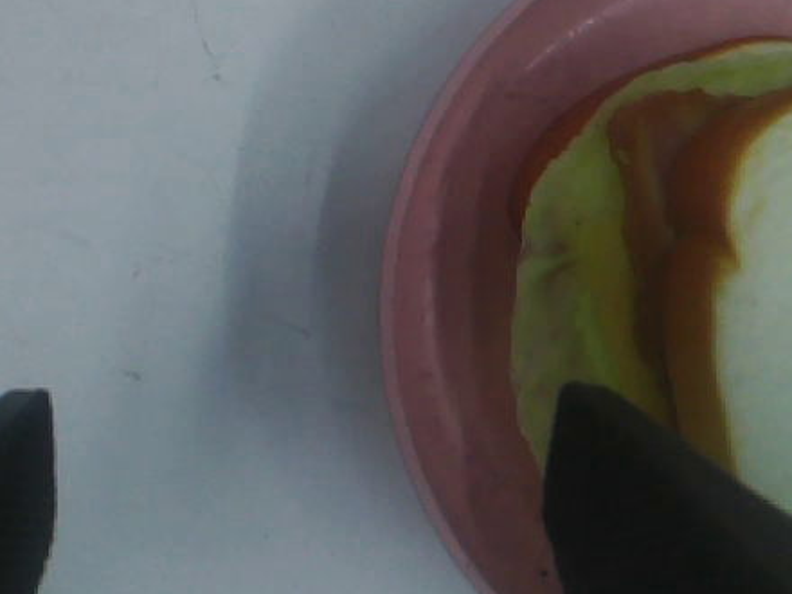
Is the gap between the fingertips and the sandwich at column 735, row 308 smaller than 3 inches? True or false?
false
